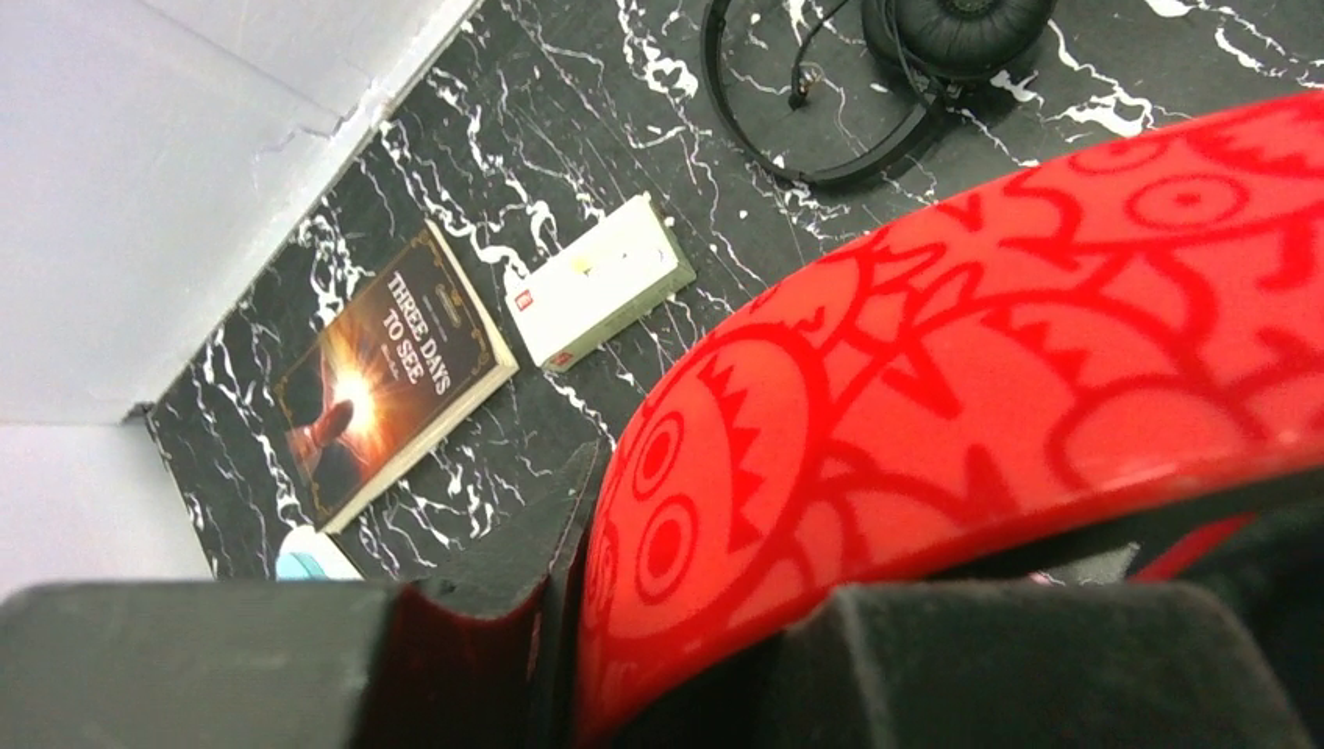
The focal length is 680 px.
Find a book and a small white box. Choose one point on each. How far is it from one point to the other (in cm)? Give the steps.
Book: at (406, 359), depth: about 49.9 cm
Small white box: at (622, 269), depth: about 40.1 cm
Difference in the image plane: about 17.1 cm
Depth difference = 49.9 - 40.1 = 9.8 cm
Total distance = sqrt(difference in the image plane^2 + depth difference^2) = sqrt(17.1^2 + 9.8^2) = 19.7 cm
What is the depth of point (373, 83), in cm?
55.0
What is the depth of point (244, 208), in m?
0.573
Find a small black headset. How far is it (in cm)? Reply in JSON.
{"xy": [950, 39], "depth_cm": 31.0}
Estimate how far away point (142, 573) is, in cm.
60.0
